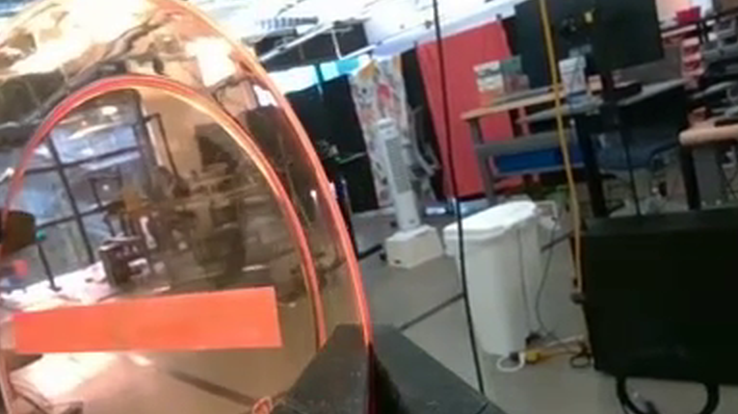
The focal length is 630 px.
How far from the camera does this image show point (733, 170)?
277.6 cm

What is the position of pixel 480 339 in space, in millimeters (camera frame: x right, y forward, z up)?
(510, 2926, -618)

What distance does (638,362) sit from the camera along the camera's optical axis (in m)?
2.299

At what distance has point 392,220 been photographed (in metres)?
5.529

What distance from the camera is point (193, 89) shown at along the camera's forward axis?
0.135 metres

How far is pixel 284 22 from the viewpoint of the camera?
5.131 metres

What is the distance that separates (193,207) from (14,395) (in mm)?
82

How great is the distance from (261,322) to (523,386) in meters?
2.598

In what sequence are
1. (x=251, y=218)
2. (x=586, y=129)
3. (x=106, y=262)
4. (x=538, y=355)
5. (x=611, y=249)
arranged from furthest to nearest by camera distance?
(x=586, y=129), (x=538, y=355), (x=611, y=249), (x=106, y=262), (x=251, y=218)

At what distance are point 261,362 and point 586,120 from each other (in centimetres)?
303.0

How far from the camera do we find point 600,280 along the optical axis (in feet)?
7.566

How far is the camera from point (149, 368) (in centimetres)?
14.4

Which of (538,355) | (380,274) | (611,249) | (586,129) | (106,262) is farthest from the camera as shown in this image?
(380,274)

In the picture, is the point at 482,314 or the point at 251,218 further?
the point at 482,314

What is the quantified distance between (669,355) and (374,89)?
346.1cm

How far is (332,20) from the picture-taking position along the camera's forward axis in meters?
5.226

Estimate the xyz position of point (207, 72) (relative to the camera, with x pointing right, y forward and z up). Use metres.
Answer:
(-0.035, 0.132, 0.029)

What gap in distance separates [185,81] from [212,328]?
55 millimetres

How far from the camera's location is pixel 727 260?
2.107 m

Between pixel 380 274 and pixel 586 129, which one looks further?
pixel 380 274

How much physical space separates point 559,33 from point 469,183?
8.157 feet

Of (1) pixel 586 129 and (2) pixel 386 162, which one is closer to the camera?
(1) pixel 586 129

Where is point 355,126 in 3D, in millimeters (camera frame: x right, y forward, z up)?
(-128, 5266, 669)
